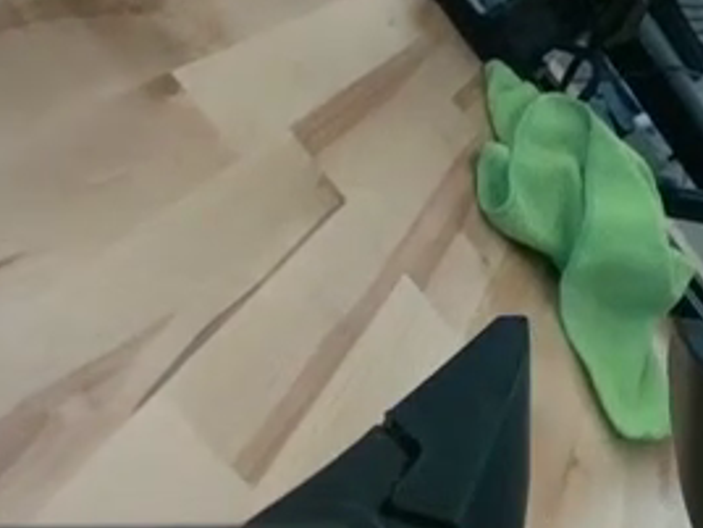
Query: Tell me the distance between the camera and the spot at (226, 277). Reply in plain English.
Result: Roughly 32.2 centimetres from the viewpoint.
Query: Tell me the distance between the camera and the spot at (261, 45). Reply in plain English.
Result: Roughly 41.7 centimetres from the viewpoint.
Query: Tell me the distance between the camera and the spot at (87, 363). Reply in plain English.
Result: Roughly 26.4 centimetres from the viewpoint.
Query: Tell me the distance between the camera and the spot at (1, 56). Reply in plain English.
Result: Roughly 29.9 centimetres from the viewpoint.
